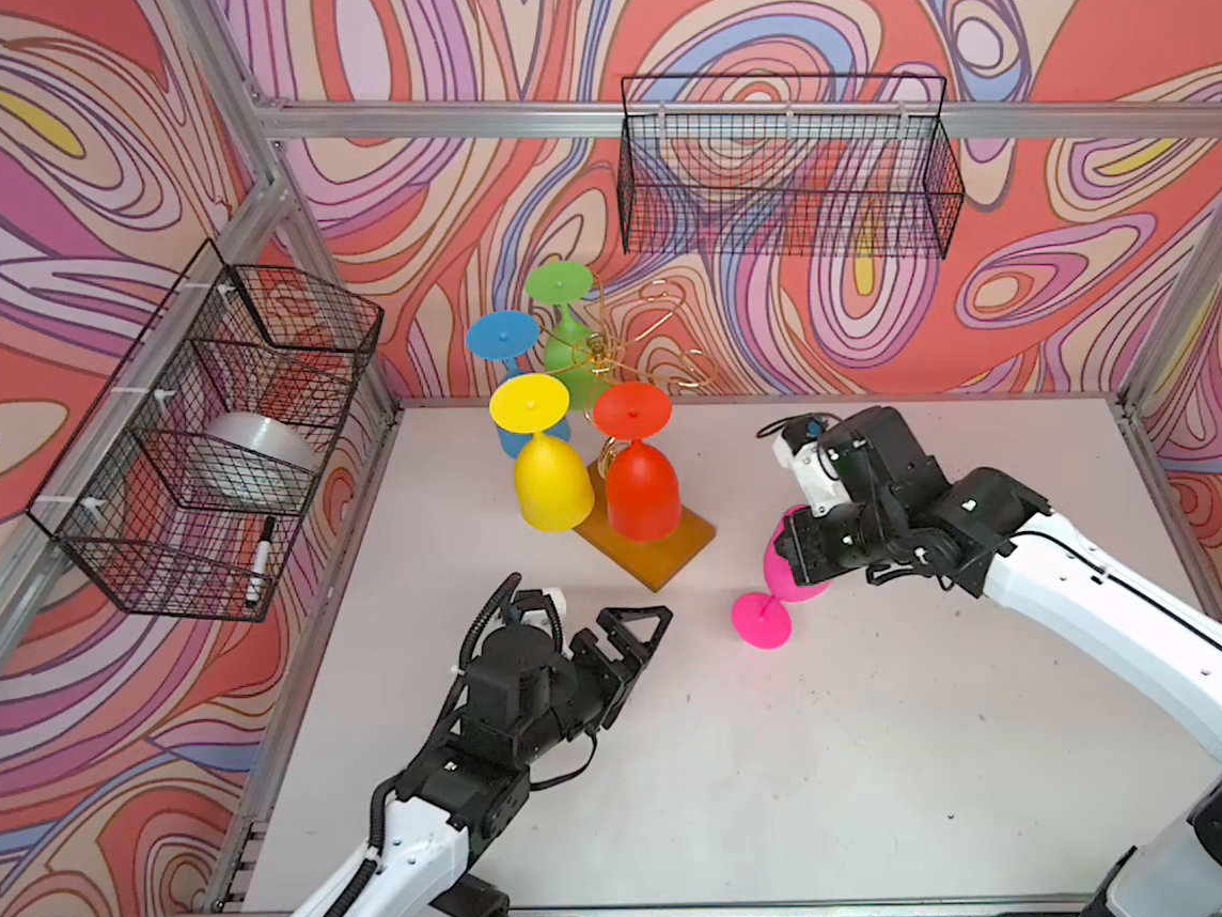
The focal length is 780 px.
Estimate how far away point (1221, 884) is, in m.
0.529
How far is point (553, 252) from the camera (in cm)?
108.1
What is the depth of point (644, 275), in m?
1.113
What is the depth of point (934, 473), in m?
0.605
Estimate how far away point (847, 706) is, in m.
0.918
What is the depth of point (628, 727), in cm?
91.4
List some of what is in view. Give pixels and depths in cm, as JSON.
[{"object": "red plastic wine glass", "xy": [645, 499], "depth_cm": 84.0}, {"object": "green plastic wine glass", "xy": [569, 352], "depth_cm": 84.1}, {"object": "blue plastic wine glass", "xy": [507, 337], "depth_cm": 82.4}, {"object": "yellow plastic wine glass", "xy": [555, 493], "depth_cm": 84.0}, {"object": "gold wire glass rack", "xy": [620, 328], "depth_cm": 118.3}, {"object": "wooden rack base board", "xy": [657, 563], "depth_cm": 102.6}]
